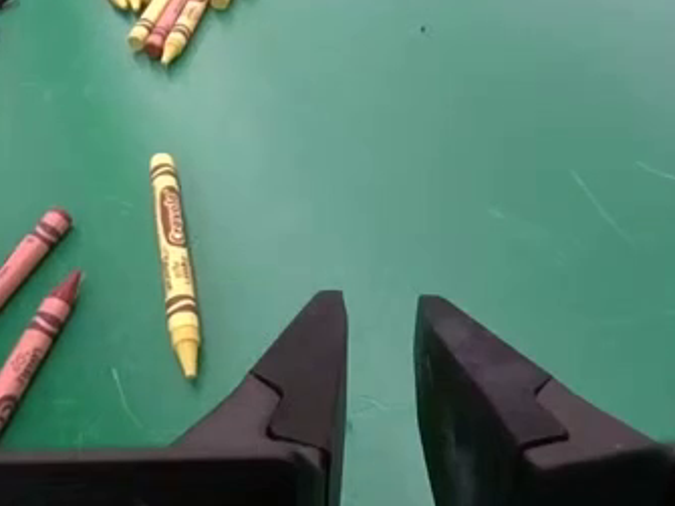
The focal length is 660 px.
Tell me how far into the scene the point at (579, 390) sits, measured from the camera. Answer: 18.1 cm
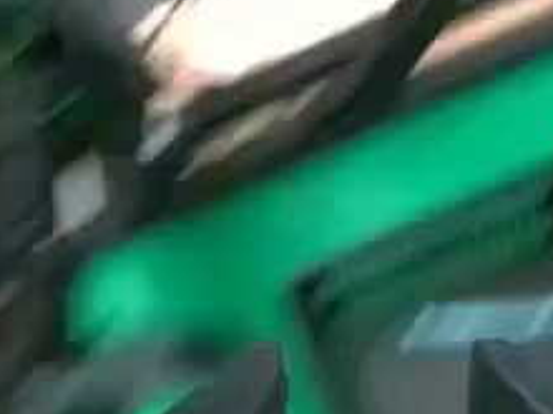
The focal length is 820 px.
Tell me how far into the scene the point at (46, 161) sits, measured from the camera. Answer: 31.8 cm
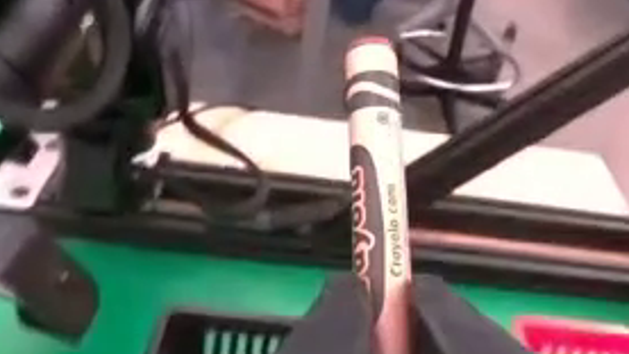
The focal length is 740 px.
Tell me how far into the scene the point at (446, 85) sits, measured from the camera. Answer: 227.5 cm
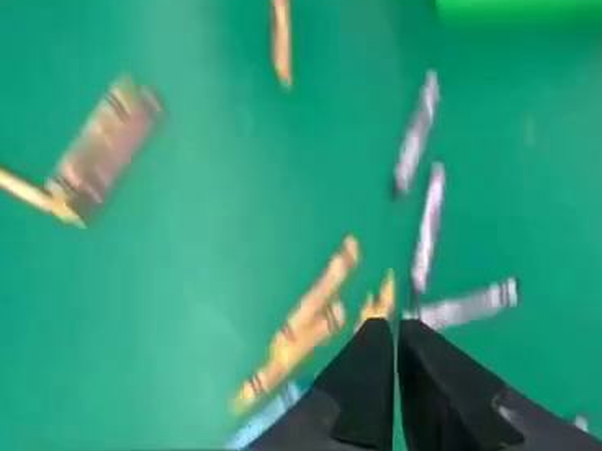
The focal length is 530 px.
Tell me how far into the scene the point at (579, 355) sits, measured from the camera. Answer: 34.6 cm
